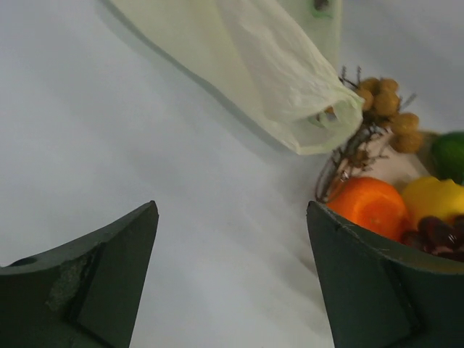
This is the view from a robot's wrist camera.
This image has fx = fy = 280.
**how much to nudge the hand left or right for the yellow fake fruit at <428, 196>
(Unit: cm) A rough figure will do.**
right 19 cm

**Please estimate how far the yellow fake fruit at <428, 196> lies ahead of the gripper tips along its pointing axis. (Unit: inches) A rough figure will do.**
3 in

